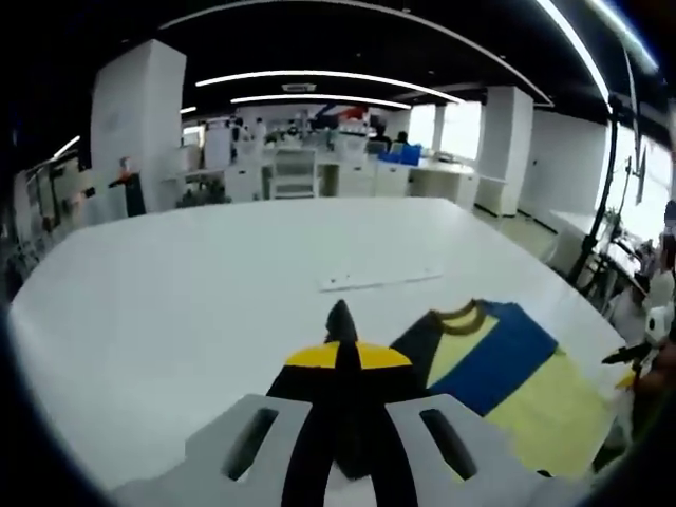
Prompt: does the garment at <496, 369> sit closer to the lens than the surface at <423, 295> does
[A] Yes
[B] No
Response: A

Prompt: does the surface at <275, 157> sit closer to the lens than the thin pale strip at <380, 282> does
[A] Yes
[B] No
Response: B

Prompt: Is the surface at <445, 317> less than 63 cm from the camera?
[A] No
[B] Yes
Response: B

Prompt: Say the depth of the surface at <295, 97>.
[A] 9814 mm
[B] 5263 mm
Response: B

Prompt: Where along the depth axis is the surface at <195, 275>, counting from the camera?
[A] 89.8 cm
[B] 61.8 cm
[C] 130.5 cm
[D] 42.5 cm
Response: D

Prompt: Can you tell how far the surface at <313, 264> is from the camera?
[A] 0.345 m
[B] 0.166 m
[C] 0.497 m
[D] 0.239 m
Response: C

